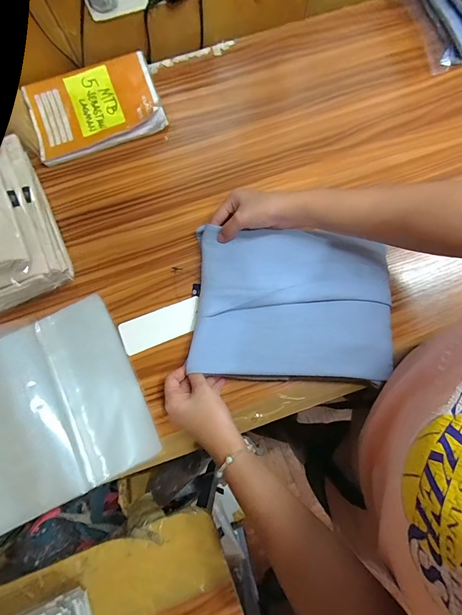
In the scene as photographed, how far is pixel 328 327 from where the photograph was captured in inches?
16.83

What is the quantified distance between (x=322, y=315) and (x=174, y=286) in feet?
0.691

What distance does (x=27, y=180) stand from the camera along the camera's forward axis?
451 mm

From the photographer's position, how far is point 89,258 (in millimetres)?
495

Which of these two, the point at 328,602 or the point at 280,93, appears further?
the point at 280,93

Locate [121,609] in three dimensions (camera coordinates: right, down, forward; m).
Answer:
(-0.128, 0.357, 0.413)

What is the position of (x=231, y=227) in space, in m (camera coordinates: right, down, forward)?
(0.001, -0.106, 0.434)

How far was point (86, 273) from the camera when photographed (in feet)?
1.606

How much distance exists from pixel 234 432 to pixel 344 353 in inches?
6.59

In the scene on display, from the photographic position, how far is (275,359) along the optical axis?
423 millimetres

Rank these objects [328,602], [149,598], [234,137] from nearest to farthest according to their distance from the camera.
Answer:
[328,602], [149,598], [234,137]

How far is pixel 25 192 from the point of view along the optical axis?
44.0 cm

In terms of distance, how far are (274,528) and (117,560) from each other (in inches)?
8.69

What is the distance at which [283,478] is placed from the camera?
4.019 ft

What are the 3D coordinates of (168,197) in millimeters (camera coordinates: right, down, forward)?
(-97, -172, 514)

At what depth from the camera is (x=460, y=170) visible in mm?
501

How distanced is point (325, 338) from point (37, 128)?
0.546 m

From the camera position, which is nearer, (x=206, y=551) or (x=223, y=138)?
(x=206, y=551)

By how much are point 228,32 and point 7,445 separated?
72.6 cm

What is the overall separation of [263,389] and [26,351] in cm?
32.7

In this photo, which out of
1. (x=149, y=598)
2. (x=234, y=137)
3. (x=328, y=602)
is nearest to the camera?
(x=328, y=602)

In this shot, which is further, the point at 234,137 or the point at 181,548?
the point at 234,137

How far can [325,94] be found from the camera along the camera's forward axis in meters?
0.542
